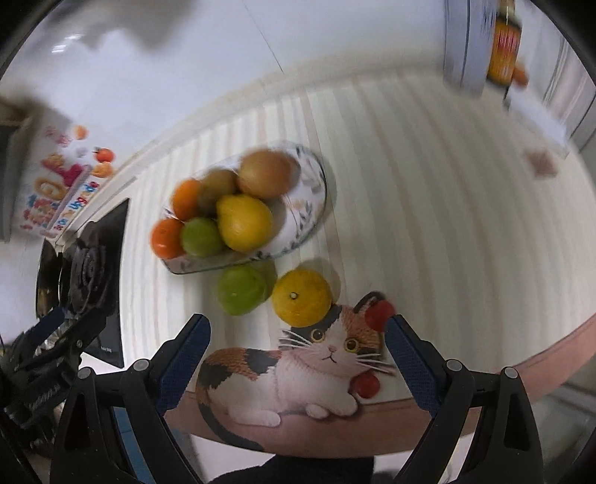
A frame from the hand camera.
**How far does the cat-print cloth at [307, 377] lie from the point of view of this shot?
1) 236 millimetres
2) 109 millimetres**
1) 236 millimetres

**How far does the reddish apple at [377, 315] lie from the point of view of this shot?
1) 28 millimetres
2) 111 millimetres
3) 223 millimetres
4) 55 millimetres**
3) 223 millimetres

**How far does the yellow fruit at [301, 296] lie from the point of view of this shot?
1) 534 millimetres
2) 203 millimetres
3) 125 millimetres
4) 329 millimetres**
2) 203 millimetres

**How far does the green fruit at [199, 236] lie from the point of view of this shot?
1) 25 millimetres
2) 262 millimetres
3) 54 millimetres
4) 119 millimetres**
2) 262 millimetres

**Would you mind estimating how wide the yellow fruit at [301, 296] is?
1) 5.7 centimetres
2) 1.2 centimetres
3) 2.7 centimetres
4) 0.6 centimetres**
1) 5.7 centimetres

